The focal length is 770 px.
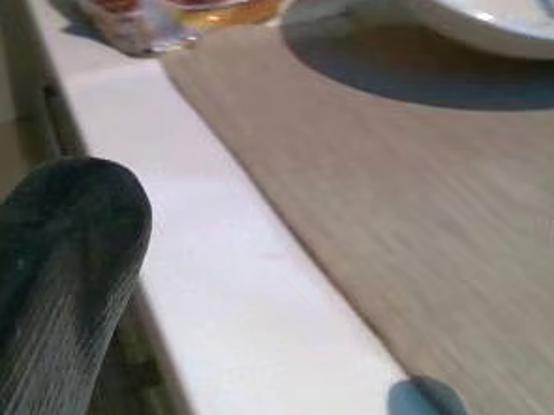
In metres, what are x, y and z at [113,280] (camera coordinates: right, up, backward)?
(-0.019, -0.008, -0.091)

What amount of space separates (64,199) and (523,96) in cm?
23.7

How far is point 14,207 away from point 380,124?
21.2 cm

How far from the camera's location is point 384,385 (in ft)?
0.591

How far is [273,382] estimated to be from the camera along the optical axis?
18.5 centimetres

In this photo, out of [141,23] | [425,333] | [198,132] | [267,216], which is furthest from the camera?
[141,23]

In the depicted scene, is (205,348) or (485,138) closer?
(205,348)

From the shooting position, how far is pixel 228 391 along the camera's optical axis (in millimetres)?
186

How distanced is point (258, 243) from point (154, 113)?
10.2cm

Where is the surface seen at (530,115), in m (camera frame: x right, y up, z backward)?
(0.092, 0.034, -0.274)

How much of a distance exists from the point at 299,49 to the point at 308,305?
0.553 feet

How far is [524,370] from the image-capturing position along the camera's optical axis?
177mm

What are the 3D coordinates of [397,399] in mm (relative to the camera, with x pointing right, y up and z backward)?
(27, -43, -176)

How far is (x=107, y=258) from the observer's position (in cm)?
8.8

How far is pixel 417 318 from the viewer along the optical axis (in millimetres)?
196

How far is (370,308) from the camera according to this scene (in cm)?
20.0

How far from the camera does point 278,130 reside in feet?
0.934

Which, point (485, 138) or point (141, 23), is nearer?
point (485, 138)

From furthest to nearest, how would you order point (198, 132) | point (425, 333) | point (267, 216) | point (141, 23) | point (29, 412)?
1. point (141, 23)
2. point (198, 132)
3. point (267, 216)
4. point (425, 333)
5. point (29, 412)

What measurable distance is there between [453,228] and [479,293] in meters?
0.030

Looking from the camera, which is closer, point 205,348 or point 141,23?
point 205,348

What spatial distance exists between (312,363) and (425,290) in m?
0.038

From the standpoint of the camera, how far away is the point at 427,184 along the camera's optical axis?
243 mm
